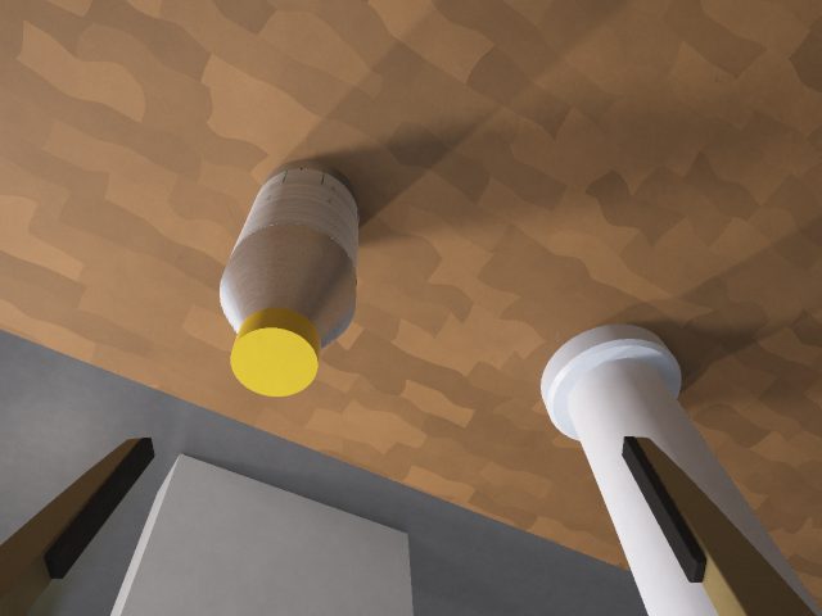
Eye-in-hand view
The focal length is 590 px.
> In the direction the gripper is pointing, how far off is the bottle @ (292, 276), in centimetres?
10.4
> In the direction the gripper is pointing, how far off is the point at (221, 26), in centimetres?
19.9
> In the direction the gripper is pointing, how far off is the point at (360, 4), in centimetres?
20.3
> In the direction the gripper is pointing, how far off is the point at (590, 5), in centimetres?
21.3
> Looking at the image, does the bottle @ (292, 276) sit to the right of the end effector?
No
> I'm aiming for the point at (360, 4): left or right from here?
left
